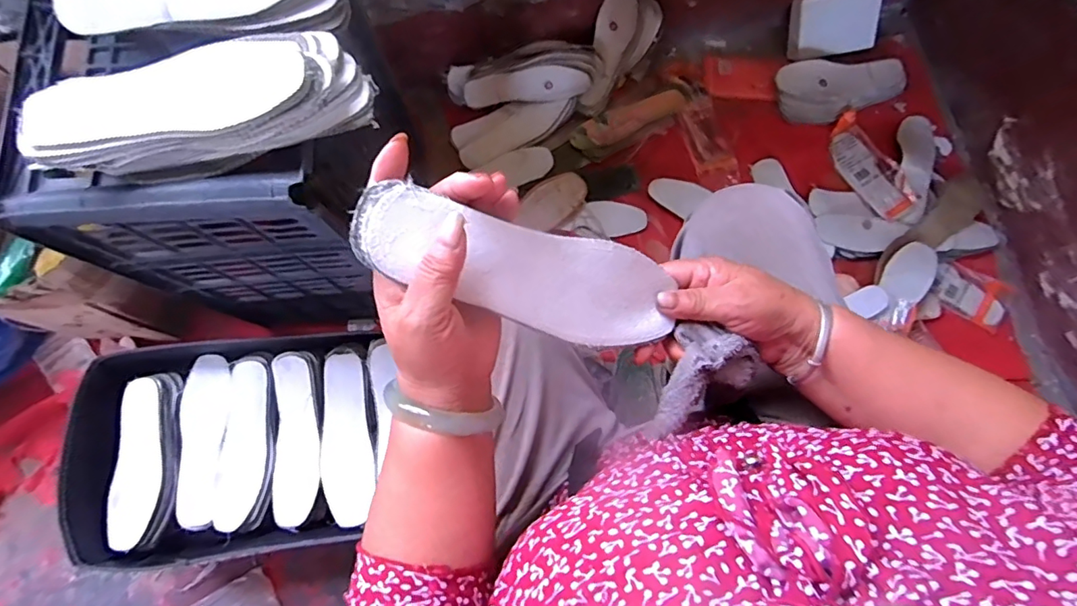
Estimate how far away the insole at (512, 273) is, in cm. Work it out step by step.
Edges: (351, 223), (674, 321)
Real size ~ 21.0 cm
Size in the image = sqrt((674 - 351)**2 + (321 - 223)**2) = 338 px
Focal length ~ 520 px
Distance from the camera = focal length * real size / size in the image = 520 * 21.0 / 338 = 32.3 cm
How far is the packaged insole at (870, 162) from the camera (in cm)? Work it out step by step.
Edges: (835, 124), (908, 214)
Real size ~ 20.7 cm
Size in the image = sqrt((908 - 835)**2 + (214 - 124)**2) = 116 px
Distance from the camera = focal length * real size / size in the image = 520 * 20.7 / 116 = 92.8 cm
